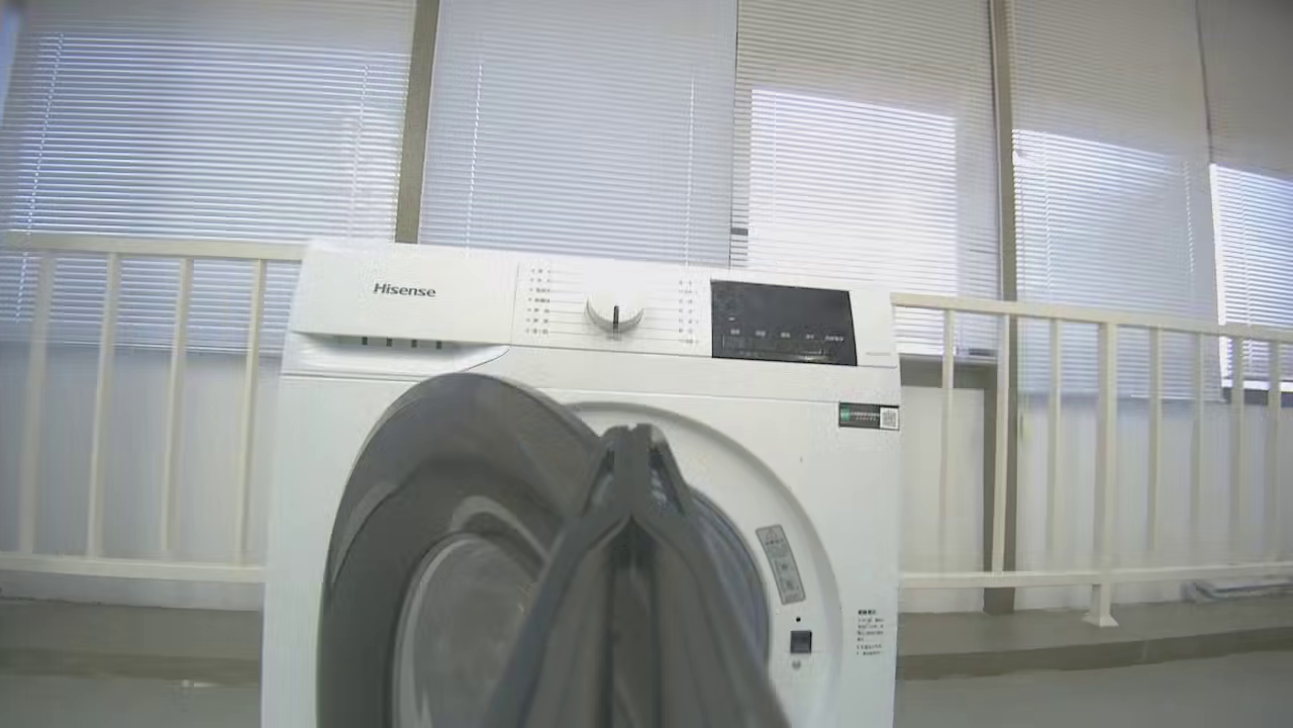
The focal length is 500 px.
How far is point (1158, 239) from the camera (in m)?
1.56
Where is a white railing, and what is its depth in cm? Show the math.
Pixel: (1102, 572)
Edges: (1093, 309), (1093, 621)
Span in the image = 621 - 309 = 312 px
True span: about 87.0 cm
Distance from the camera = focal length * true span / span in the image = 500 * 87.0 / 312 = 139.4 cm
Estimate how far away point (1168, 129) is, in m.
1.60
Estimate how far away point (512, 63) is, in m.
1.38
